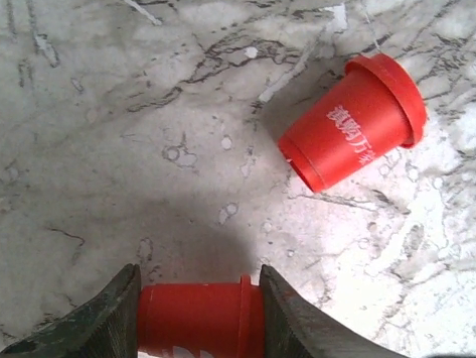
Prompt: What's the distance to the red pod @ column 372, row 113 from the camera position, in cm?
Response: Approx. 12.2 cm.

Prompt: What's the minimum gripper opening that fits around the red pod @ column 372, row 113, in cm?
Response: Approx. 2.7 cm.

